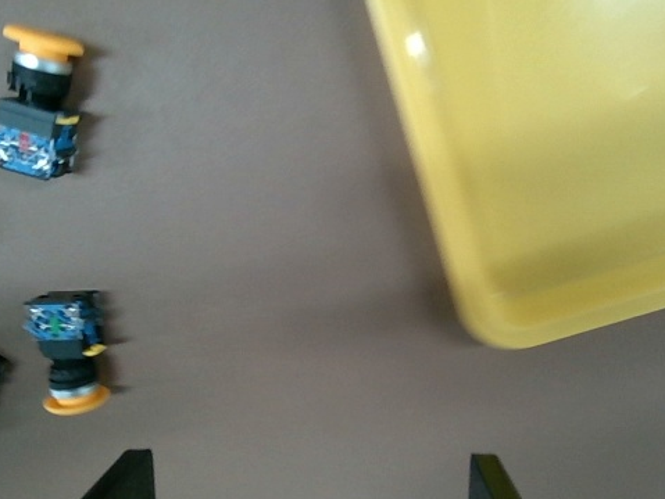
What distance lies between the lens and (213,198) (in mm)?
342

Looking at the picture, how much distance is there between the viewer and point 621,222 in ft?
1.09

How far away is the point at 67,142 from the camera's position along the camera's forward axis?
0.33 m

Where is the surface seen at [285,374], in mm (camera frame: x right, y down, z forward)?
(-32, 87, 369)

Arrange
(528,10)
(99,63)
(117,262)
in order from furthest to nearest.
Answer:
(117,262)
(99,63)
(528,10)

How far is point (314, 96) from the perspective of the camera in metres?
0.32

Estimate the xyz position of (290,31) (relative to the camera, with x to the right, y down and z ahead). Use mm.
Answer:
(-24, -127, 316)

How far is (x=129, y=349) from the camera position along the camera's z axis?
0.37 metres

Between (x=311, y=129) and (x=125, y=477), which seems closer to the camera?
(x=125, y=477)

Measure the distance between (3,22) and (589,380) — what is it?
43.3cm

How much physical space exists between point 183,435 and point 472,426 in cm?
20.6

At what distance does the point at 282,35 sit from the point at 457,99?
10.9 cm

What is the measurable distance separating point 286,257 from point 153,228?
8.7 centimetres

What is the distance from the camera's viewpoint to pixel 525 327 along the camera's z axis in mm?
325

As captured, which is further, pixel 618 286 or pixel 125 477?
pixel 618 286

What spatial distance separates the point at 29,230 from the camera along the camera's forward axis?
0.35 meters

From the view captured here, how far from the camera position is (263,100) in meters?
0.33

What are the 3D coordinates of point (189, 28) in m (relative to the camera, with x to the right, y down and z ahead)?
(-0.083, -0.129, 0.319)

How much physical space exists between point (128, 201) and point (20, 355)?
13.9cm

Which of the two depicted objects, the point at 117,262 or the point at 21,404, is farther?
the point at 21,404

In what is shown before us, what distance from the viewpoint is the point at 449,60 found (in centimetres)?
31.4

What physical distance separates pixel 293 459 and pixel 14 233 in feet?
0.80

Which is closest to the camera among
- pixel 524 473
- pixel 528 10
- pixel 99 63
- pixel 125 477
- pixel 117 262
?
pixel 125 477
